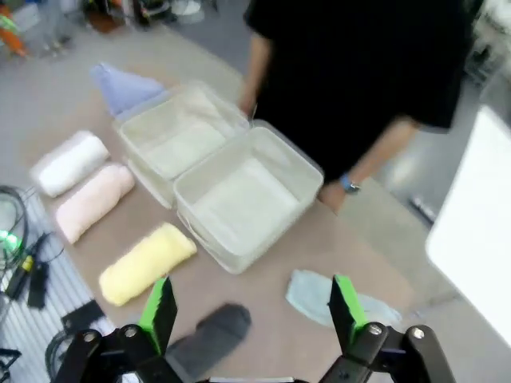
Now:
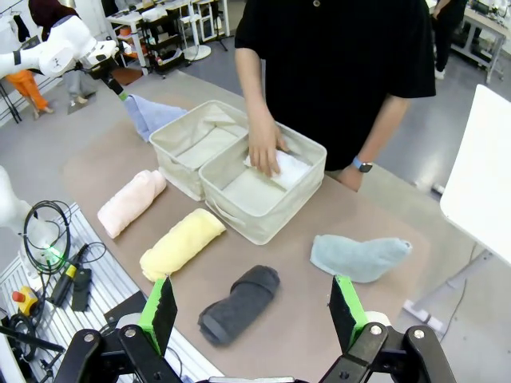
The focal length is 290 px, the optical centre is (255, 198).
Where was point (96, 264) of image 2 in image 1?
[53, 261]
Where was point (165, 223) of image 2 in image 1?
[130, 231]
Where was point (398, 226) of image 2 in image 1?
[381, 265]
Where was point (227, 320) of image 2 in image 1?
[191, 364]
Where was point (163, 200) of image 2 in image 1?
[129, 201]
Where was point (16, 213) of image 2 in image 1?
out of view
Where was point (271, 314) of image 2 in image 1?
[238, 351]
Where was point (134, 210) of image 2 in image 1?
[96, 214]
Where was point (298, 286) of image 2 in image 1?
[269, 324]
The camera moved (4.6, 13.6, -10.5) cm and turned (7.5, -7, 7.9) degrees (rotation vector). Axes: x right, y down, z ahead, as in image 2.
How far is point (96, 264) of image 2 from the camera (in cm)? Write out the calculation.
In image 1: (53, 261)
Lens distortion: too large to triangulate
Depth by eye ≈ 86.8 cm
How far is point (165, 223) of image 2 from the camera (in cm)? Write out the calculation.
In image 1: (130, 231)
Lens distortion: too large to triangulate
Depth by eye ≈ 78.4 cm
